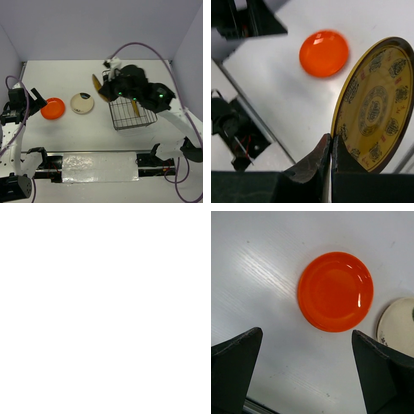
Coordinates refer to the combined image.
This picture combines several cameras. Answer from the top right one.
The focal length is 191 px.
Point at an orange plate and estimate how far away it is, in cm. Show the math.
Pixel: (324, 53)
Opposite edges: (304, 69), (344, 37)
Span in the image = √((344 - 304)² + (69 - 37)²) = 51 px
Actual span ≈ 15.4 cm
Depth = focal length · actual span / span in the image = 191 · 15.4 / 51 = 57.7 cm
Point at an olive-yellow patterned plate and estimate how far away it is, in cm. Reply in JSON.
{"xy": [377, 101], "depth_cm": 19.8}
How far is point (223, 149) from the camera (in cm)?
57.9
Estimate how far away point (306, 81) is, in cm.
57.5
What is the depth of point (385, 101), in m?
0.20
